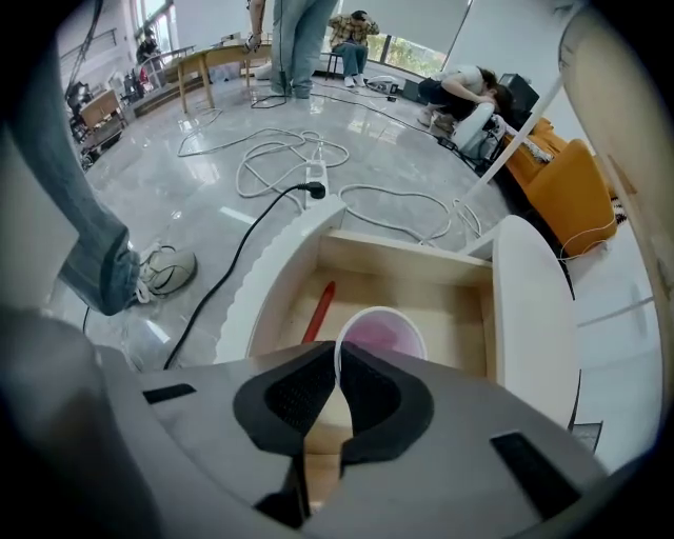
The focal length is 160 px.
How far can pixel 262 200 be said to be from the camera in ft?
1.166

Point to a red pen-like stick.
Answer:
(319, 311)

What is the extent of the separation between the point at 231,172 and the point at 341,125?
56.5cm

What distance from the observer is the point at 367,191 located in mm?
427

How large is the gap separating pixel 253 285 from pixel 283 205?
31.0 cm

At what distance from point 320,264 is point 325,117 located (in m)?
0.898

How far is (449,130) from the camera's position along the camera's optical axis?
1.020m

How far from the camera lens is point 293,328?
0.168 m

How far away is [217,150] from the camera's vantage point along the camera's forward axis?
43.3 centimetres

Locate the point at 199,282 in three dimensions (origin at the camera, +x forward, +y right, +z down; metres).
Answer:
(0.252, -0.274, 0.038)

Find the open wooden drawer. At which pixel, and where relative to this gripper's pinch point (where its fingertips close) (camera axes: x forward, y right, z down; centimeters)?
(405,253), offset (5.1, 7.5, -6.3)

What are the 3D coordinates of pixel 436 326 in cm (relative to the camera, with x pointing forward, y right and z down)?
(19.4, 13.5, 8.9)

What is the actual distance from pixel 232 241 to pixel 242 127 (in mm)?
650

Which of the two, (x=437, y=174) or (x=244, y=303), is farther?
(x=437, y=174)

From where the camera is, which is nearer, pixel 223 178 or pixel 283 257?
pixel 283 257

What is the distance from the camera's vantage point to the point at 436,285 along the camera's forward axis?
21.6 centimetres

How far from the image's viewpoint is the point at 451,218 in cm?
44.9

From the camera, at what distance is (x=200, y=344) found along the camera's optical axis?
209mm

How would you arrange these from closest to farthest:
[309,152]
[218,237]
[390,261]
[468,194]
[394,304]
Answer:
[390,261]
[394,304]
[218,237]
[309,152]
[468,194]
